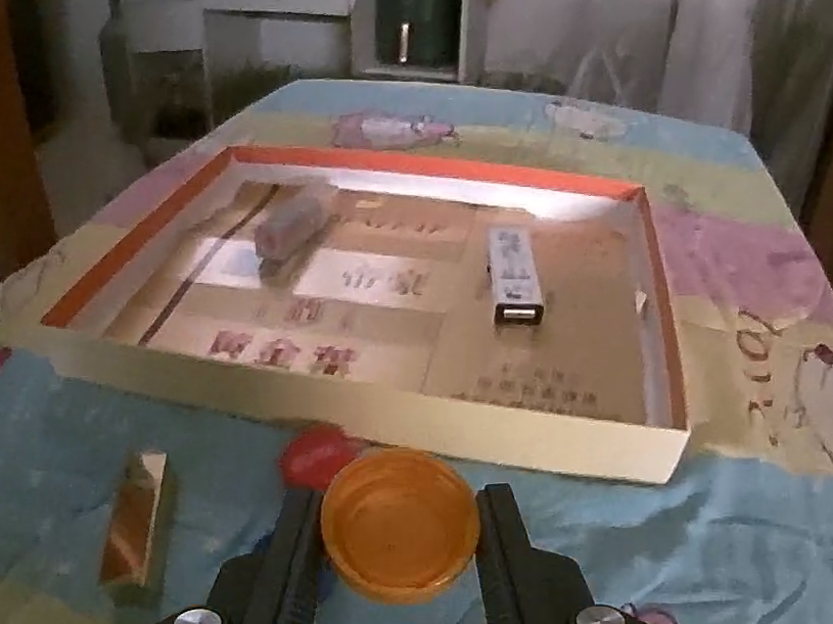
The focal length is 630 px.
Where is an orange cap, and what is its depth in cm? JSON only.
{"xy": [402, 524], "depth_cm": 11.9}
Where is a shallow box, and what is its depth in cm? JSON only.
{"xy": [172, 380], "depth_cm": 27.1}
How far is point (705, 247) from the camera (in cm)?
40.0
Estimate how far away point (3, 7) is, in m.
0.307
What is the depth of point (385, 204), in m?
0.428
